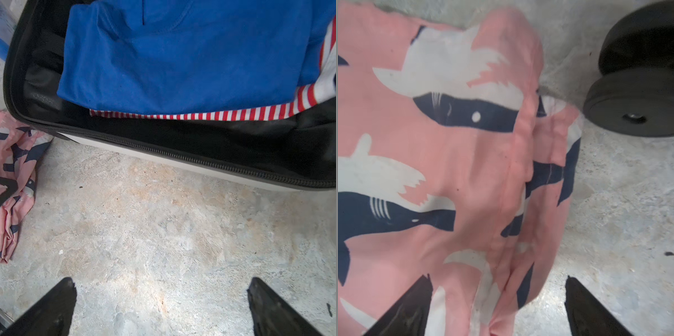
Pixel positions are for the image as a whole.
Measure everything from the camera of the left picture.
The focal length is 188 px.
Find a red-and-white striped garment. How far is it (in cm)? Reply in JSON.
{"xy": [218, 115], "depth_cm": 21.7}
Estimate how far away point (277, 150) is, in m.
0.214
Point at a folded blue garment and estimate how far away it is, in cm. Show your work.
Pixel: (175, 58)
Opposite edges: (64, 57), (319, 57)
Size in the image = 319 - 64 = 255 px
Physical size ~ 28.2 cm
Depth = focal length * physical size / size in the image = 188 * 28.2 / 255 = 20.8 cm
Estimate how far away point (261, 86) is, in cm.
17.4
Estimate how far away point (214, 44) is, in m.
0.200
